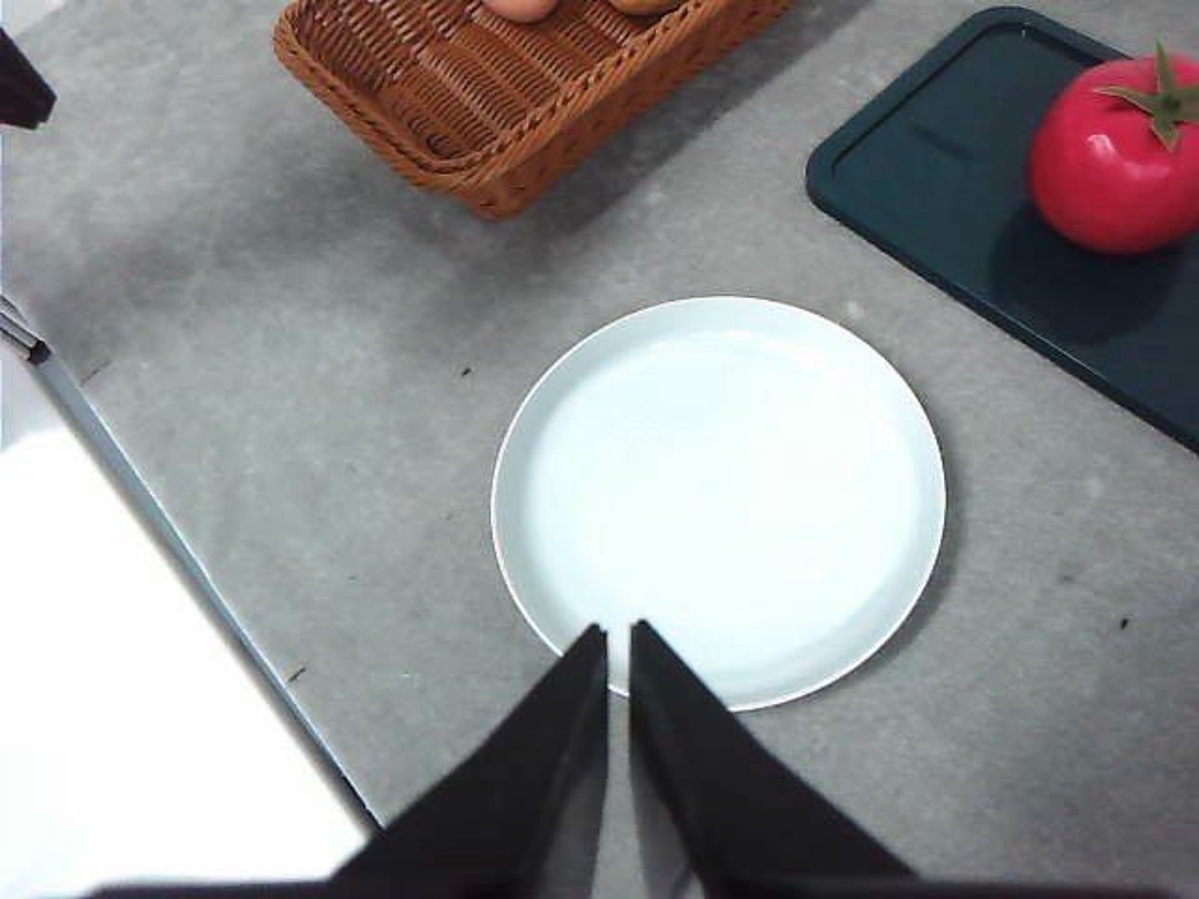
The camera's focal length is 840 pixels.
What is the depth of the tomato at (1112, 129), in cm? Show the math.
Real size ≈ 7.6 cm
Opposite edges: (1112, 62), (1112, 251)
Size in pixels = 251 − 62 = 189 px
Depth = focal length × real size / size in pixels = 840 × 7.6 / 189 = 33.8 cm
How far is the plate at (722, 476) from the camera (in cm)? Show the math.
Real size ≈ 18.6 cm
Opposite edges: (497, 467), (942, 533)
Size in pixels = √((942 − 497)² + (533 − 467)²) = 450 px
Depth = focal length × real size / size in pixels = 840 × 18.6 / 450 = 34.7 cm
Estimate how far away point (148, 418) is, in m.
0.442
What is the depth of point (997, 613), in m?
0.325
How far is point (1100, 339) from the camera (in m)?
0.361
